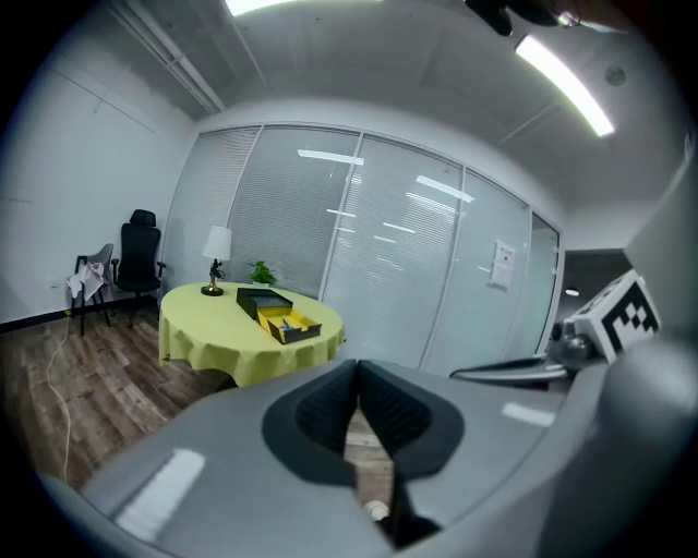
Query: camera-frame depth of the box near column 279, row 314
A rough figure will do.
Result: Somewhere near 0.8 m.
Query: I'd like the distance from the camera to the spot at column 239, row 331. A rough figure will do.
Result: About 0.5 m from the camera.
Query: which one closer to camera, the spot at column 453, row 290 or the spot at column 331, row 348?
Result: Going with the spot at column 331, row 348.
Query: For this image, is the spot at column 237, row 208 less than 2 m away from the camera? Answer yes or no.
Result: yes
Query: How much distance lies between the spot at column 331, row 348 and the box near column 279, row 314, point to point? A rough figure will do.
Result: About 0.3 m, straight-line.
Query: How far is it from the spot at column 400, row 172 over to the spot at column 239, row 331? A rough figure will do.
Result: My estimate is 1.7 m.
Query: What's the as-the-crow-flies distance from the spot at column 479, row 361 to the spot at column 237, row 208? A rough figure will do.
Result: approx 3.0 m
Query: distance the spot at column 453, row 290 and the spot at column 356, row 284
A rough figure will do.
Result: Close to 0.9 m.
